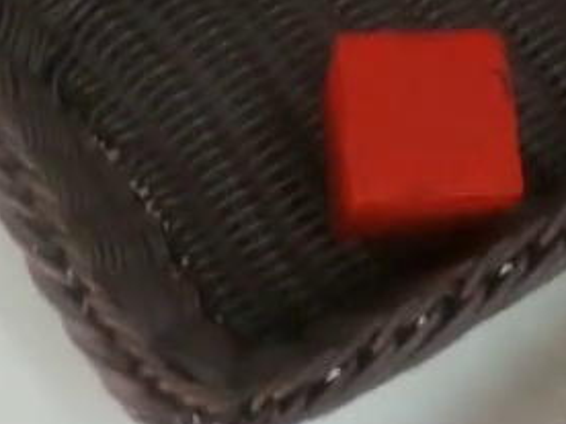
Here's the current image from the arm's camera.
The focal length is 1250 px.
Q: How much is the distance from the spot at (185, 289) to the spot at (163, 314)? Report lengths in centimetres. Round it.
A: Straight line: 3 centimetres.
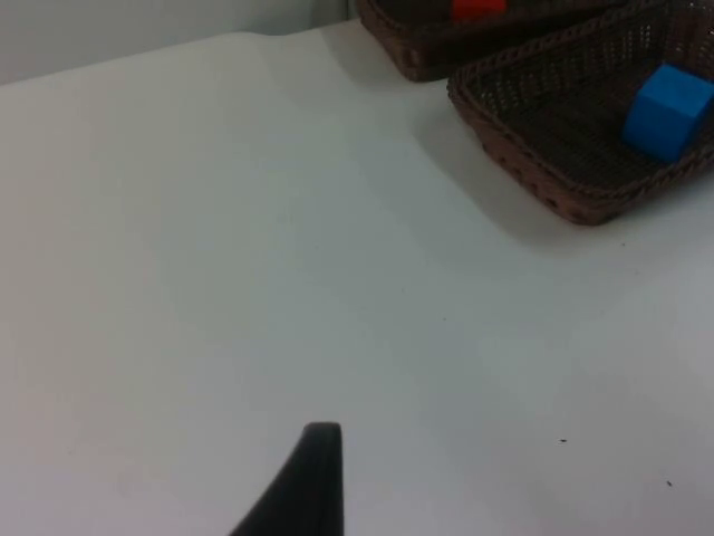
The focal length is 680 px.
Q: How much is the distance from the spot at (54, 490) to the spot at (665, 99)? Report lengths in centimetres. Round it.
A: Straight line: 52 centimetres.
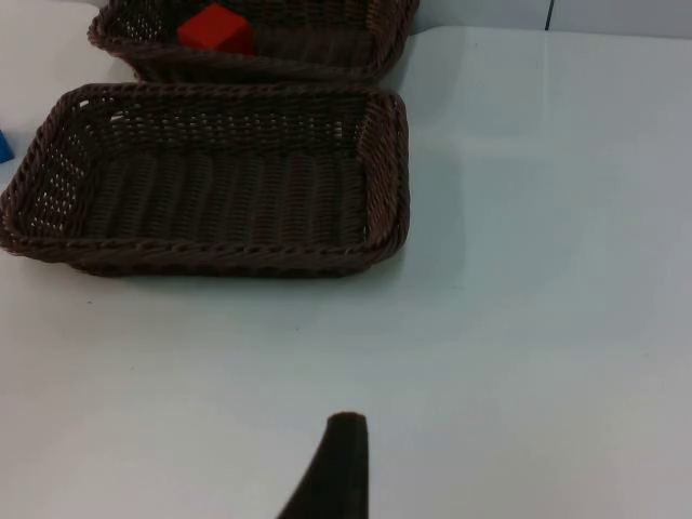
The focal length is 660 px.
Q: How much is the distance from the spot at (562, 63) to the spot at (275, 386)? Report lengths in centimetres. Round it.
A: Straight line: 46 centimetres.
